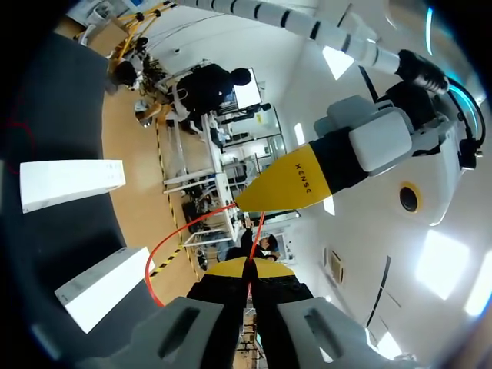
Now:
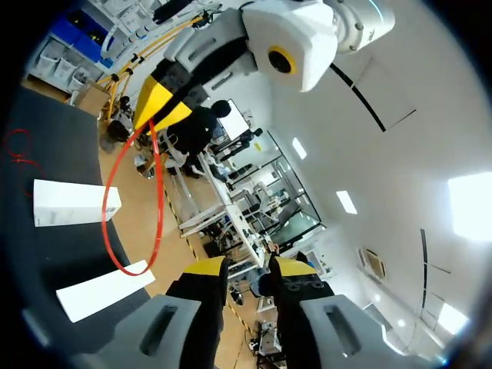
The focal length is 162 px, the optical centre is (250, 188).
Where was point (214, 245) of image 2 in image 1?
[192, 206]
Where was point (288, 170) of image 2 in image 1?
[281, 149]
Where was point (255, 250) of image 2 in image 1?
[232, 223]
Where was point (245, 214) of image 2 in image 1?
[230, 182]
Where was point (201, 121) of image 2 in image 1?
[218, 84]
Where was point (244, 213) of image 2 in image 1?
[229, 181]
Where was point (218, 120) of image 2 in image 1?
[234, 87]
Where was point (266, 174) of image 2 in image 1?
[257, 146]
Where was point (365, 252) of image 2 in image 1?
[330, 253]
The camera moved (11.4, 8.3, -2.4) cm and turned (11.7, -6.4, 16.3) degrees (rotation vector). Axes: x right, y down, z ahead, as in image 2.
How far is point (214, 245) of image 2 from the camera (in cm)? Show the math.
In image 1: (192, 206)
Lens distortion: small
Without the rotation = (192, 206) rotated by (-11.7, 6.4, -16.3) degrees = (221, 253)
Shift in y = 253 - 245 = 8 px, too small to triangulate
Estimated depth ≈ 241.0 cm
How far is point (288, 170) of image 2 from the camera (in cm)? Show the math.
In image 1: (281, 149)
Lens distortion: small
Without the rotation = (281, 149) rotated by (-11.7, 6.4, -16.3) degrees = (291, 172)
Shift in x = 291 - 288 = 3 px, too small to triangulate
Estimated depth ≈ 594.0 cm
